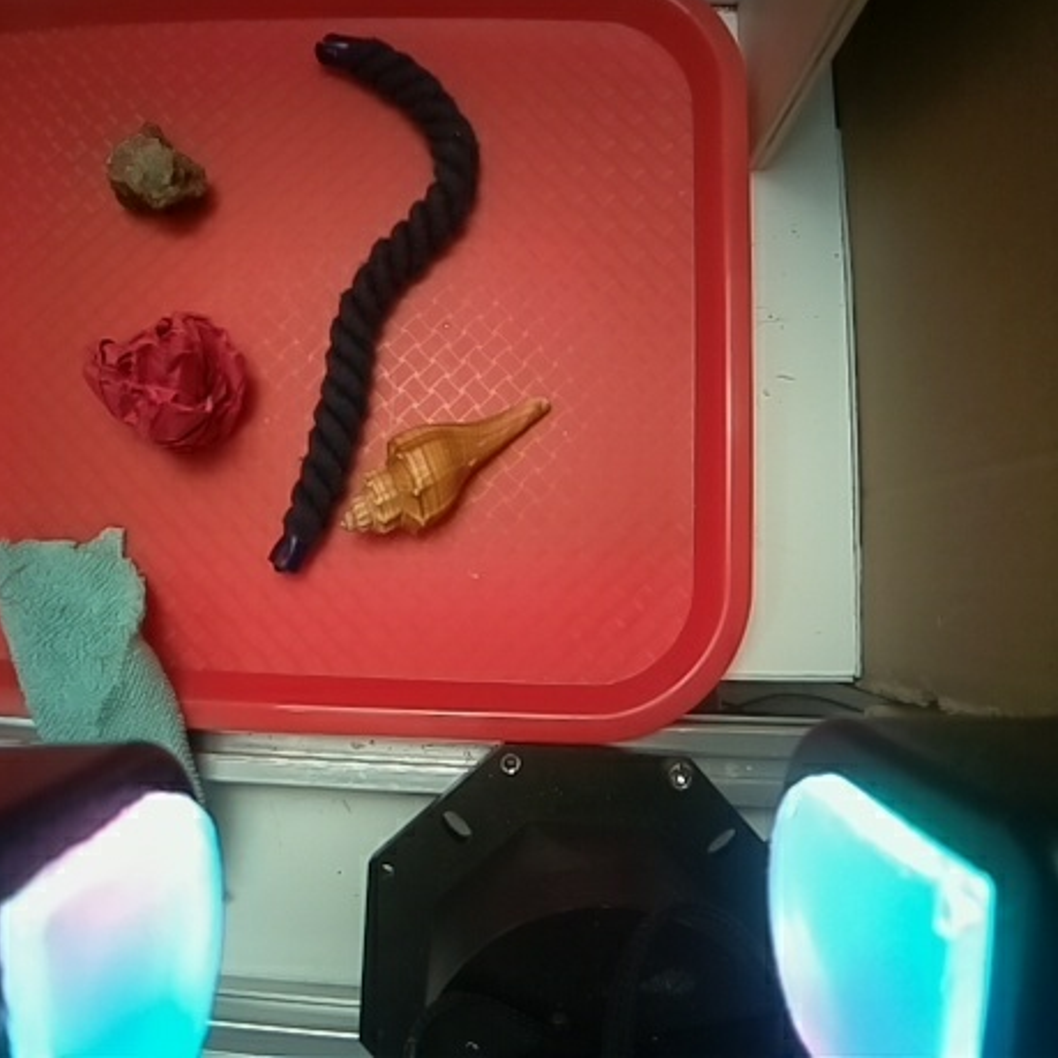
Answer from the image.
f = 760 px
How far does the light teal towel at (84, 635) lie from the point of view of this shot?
~27.6 cm.
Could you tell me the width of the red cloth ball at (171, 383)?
~4.9 cm.
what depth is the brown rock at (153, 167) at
~27.4 cm.
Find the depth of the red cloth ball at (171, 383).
~26.1 cm.
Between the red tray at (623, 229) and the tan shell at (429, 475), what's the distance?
~12.9 cm.
